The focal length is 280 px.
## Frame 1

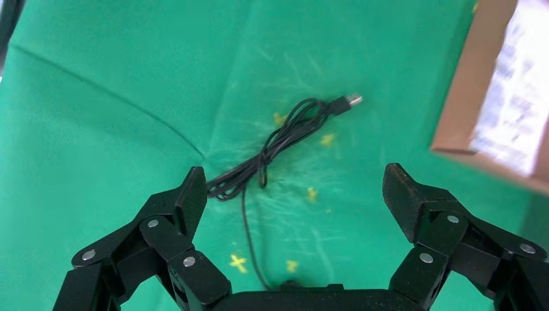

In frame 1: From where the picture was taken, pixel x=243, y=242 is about 0.288 m away.
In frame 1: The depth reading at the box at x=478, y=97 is 0.313 m.
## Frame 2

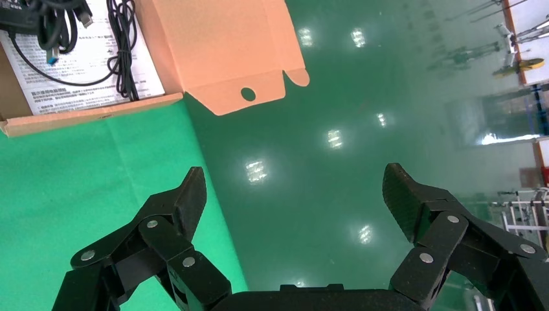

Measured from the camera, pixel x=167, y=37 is 0.345 m away.
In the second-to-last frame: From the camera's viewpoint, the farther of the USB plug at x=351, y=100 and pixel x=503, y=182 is pixel x=503, y=182.
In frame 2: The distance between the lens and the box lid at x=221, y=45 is 0.395 m.
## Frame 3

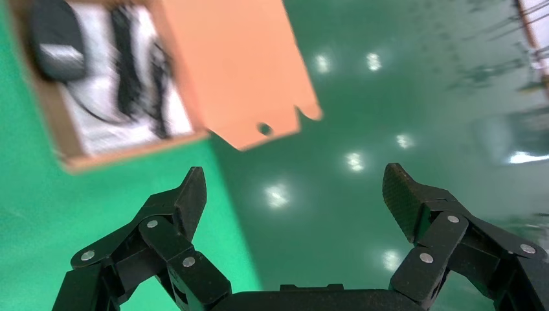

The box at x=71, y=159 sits 0.345 m from the camera.
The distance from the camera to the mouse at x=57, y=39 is 0.344 m.
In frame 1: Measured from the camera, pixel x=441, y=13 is 0.320 m away.
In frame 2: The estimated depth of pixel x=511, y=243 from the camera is 0.090 m.
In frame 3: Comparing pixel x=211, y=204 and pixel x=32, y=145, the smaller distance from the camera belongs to pixel x=32, y=145.
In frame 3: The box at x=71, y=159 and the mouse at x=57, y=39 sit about 0.149 m from each other.
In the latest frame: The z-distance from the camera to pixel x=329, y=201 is 0.614 m.
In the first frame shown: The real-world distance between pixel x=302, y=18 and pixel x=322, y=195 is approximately 0.182 m.
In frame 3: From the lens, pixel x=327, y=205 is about 0.608 m away.
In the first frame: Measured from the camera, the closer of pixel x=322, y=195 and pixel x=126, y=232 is pixel x=126, y=232.
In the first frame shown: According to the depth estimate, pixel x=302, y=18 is 0.276 m from the camera.
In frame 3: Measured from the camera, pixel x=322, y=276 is 0.560 m away.
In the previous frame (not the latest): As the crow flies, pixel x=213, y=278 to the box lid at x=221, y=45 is 0.378 m.
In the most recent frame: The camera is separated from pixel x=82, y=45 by 0.363 m.
